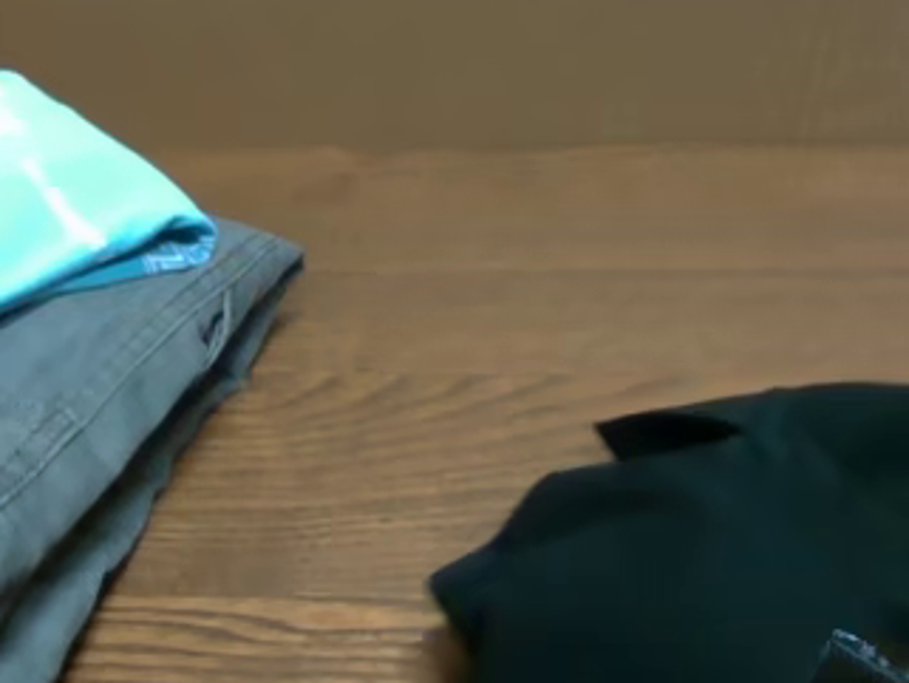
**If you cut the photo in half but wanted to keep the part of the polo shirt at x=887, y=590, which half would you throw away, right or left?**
left

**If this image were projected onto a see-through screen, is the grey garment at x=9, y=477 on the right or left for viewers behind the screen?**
right

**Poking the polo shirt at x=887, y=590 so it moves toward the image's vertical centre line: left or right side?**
right

